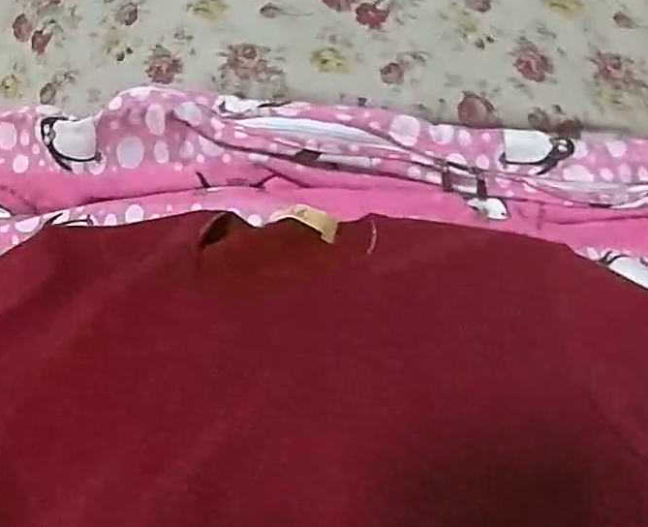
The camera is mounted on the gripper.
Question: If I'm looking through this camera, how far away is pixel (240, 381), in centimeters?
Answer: 25.4

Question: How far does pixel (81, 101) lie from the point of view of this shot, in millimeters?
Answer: 420

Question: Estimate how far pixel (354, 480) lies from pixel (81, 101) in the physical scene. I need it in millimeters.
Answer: 356

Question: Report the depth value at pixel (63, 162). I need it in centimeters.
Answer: 39.6

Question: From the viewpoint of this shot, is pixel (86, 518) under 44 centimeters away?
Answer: Yes.

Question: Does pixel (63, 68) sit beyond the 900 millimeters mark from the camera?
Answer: No.

